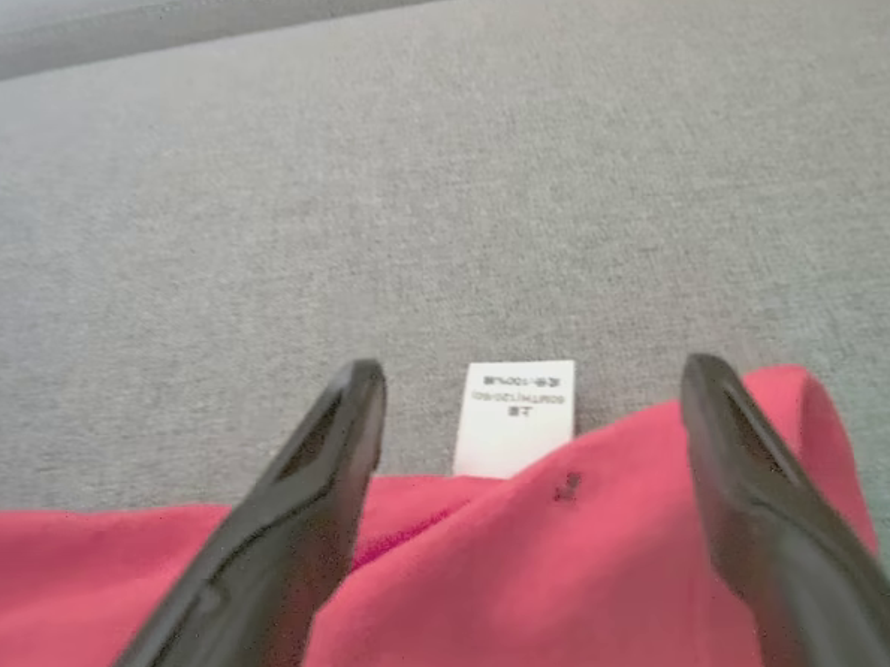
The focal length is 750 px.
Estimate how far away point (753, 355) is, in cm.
18.1
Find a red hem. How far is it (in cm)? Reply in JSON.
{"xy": [536, 613], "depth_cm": 13.8}
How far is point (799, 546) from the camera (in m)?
0.073
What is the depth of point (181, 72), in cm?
32.0
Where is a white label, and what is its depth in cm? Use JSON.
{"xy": [516, 416], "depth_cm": 17.2}
